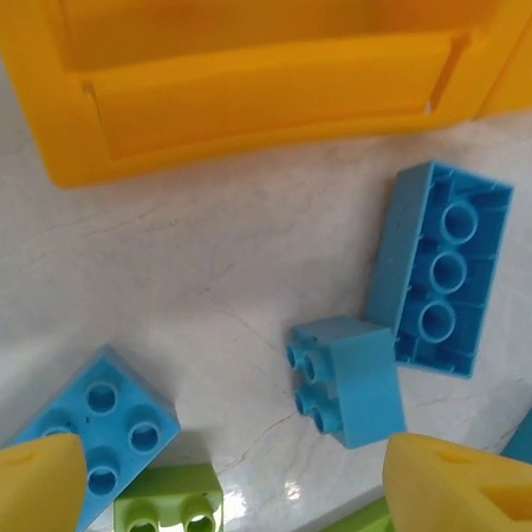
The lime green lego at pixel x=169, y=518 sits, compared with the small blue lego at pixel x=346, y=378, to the left in the photo.
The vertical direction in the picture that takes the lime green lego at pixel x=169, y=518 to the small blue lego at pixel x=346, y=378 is up.
